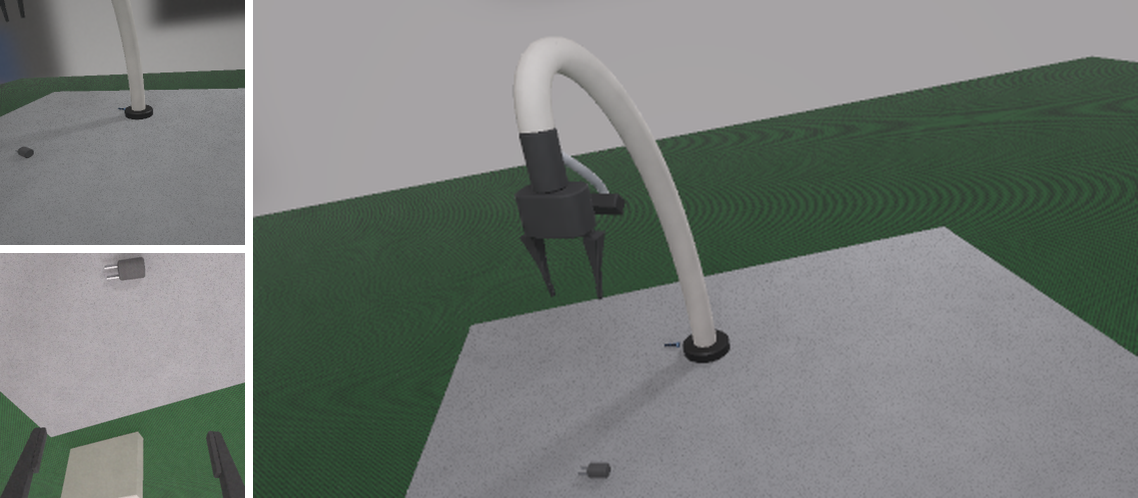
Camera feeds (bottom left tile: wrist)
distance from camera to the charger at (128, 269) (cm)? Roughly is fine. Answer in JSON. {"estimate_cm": 35}
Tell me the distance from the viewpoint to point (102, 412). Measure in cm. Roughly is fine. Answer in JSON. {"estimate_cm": 56}
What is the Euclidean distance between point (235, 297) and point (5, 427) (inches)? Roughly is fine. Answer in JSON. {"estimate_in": 61}
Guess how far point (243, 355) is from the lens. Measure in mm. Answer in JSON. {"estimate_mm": 453}
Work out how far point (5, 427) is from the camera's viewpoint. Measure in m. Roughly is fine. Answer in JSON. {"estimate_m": 1.68}
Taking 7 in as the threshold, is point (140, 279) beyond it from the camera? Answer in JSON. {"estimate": true}
